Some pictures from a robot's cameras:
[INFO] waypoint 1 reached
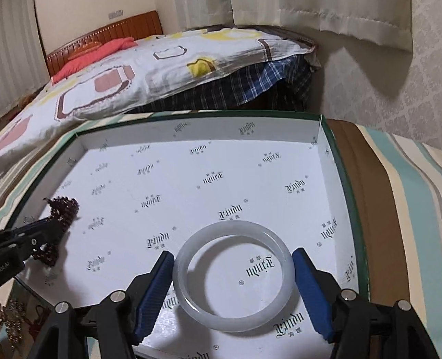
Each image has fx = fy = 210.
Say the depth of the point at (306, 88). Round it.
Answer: 0.76 m
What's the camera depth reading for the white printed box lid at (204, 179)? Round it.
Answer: 0.19 m
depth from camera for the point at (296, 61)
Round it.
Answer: 0.62 m
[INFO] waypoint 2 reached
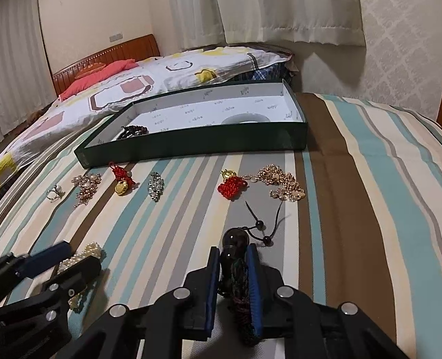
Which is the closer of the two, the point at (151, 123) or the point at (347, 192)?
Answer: the point at (347, 192)
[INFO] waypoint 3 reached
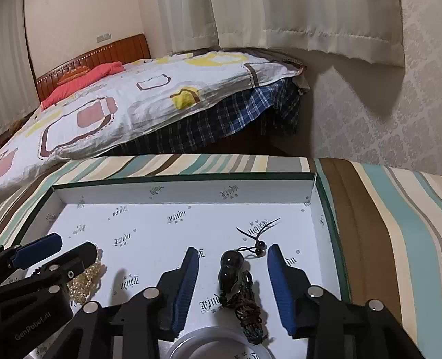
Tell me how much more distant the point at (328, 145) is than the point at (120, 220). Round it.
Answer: 0.55 m
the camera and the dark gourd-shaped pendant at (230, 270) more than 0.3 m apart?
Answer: no
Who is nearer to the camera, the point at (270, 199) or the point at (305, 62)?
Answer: the point at (270, 199)
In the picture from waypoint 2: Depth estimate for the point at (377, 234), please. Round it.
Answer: 0.12 m
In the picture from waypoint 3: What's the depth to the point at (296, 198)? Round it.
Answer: 0.18 m
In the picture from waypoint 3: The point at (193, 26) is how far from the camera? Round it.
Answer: 0.89 m
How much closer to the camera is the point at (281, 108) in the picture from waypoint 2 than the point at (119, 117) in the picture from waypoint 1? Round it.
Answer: 0.06 m
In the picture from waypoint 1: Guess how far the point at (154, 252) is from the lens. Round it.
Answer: 0.14 m
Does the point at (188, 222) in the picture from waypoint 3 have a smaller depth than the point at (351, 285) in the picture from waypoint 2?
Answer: no
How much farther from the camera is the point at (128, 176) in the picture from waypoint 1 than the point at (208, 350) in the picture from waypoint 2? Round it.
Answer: 0.12 m
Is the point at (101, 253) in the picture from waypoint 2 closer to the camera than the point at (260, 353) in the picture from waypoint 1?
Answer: no
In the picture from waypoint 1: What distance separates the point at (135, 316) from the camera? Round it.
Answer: 0.06 m
